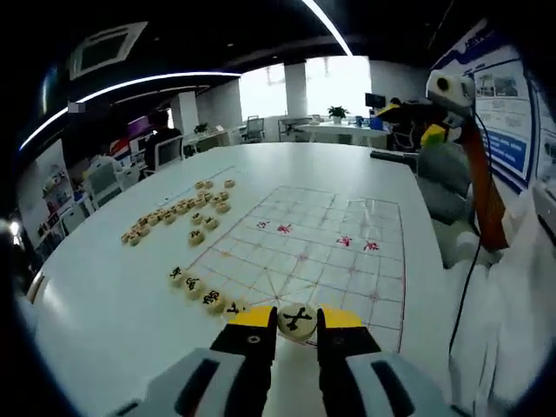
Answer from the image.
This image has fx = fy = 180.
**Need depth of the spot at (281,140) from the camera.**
About 4.73 metres

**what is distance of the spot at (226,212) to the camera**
About 0.32 metres

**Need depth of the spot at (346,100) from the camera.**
About 3.77 metres

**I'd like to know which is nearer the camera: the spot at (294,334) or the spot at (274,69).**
The spot at (294,334)

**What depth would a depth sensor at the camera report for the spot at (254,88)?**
About 4.44 metres

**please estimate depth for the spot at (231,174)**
About 0.53 metres

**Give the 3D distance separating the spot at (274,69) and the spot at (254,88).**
About 0.91 metres

